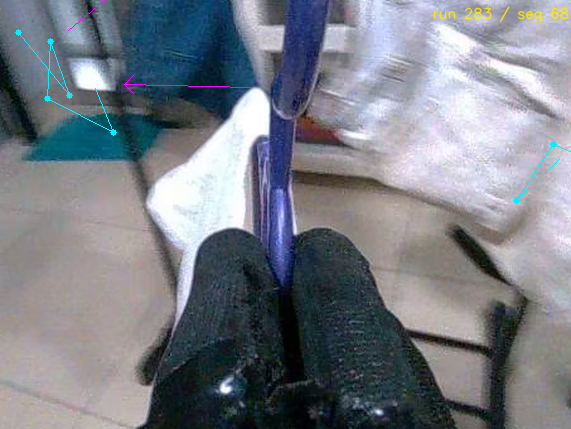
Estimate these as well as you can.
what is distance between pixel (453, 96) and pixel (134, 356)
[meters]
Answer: 0.802m
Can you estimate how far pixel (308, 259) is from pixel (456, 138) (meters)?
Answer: 0.571m
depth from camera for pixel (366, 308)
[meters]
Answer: 0.070m
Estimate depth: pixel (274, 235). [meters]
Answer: 0.087m
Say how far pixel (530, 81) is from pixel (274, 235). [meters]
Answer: 0.533m
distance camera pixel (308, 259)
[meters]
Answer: 0.082m
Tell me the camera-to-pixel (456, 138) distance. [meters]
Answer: 0.610m
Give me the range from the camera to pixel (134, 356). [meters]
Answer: 1.046m
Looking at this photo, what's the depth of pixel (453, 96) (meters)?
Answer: 0.595m
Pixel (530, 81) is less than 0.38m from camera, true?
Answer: no
